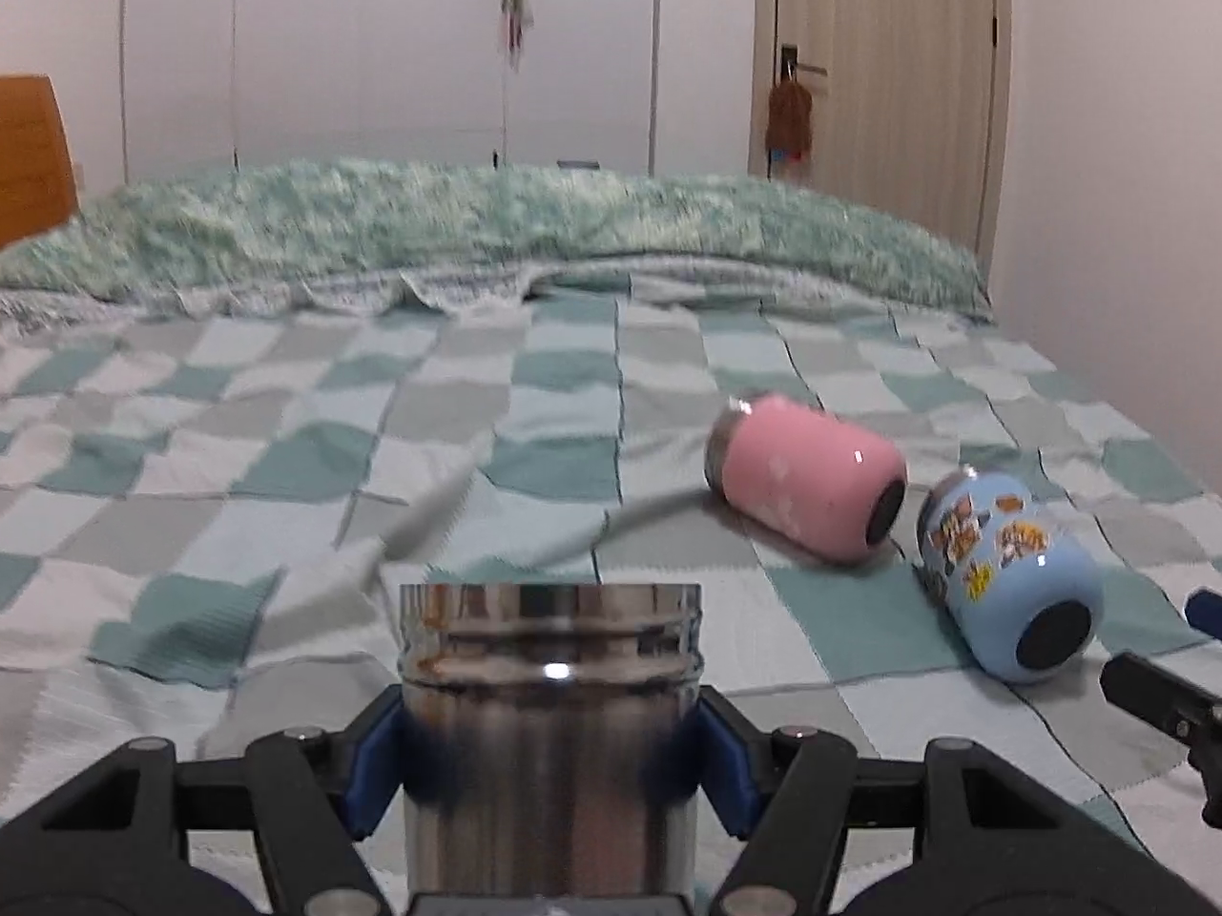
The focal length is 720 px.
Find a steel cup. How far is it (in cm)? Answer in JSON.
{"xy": [549, 730], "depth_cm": 11.1}
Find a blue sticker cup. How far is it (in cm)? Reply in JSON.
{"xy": [1007, 587], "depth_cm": 29.5}
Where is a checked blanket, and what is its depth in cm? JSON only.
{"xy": [273, 482], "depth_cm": 49.3}
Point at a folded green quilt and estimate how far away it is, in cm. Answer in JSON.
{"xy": [483, 224], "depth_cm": 98.6}
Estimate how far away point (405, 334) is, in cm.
80.3
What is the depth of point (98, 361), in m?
0.715
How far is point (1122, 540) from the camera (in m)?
0.428
